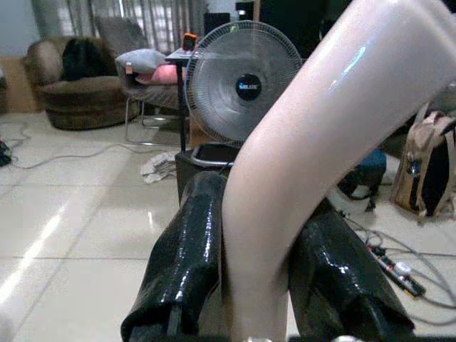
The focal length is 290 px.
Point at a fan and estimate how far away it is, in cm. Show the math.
Position in the image: (243, 65)
Edge pixels: (197, 123), (272, 27)
Apparent span = √((272 - 197)² + (123 - 27)²) = 122 px
Physical span ≈ 42.1 cm
Depth = focal length × physical span / apparent span = 290 × 42.1 / 122 = 100.1 cm
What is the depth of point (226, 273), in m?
0.071
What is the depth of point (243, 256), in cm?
6.9
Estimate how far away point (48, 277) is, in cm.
100.7
